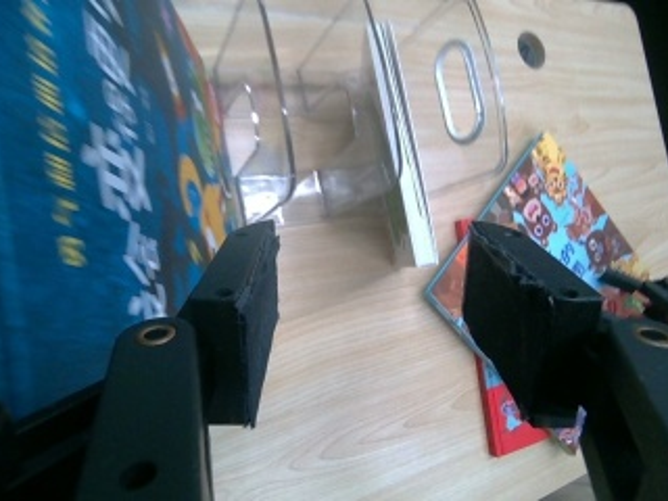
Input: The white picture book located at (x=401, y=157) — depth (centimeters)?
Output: around 30.7 centimeters
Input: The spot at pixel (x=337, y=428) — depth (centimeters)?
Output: around 39.8 centimeters
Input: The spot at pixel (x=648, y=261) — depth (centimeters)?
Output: around 63.0 centimeters
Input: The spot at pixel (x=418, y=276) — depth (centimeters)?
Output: around 45.6 centimeters
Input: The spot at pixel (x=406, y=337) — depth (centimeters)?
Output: around 44.1 centimeters
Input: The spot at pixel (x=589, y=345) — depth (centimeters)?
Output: around 7.4 centimeters
